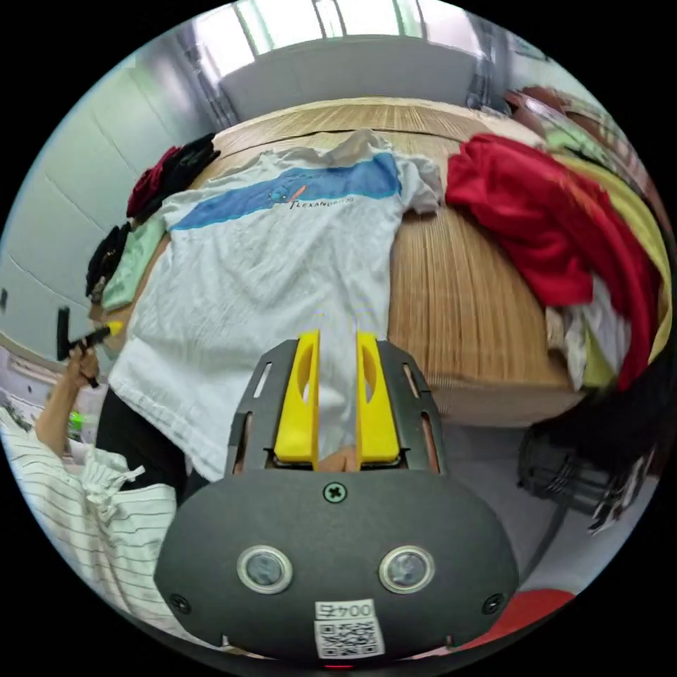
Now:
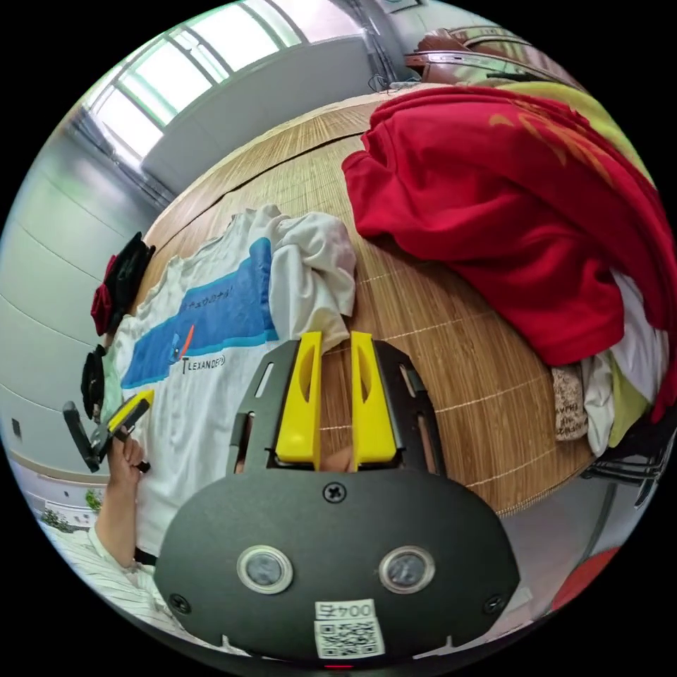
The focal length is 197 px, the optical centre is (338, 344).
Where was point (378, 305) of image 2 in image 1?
[452, 239]
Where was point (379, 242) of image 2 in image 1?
[458, 209]
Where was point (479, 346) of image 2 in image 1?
[506, 281]
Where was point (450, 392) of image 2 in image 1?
[488, 295]
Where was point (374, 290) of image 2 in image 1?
[450, 231]
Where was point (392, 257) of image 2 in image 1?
[464, 220]
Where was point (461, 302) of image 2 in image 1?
[499, 257]
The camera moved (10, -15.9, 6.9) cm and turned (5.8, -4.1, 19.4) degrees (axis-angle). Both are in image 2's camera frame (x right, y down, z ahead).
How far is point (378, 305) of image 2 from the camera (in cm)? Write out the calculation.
In image 1: (452, 239)
Lens distortion: too large to triangulate
Depth by eye ≈ 20.2 cm
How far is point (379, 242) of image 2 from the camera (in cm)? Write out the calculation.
In image 1: (458, 209)
Lens distortion: too large to triangulate
Depth by eye ≈ 22.5 cm
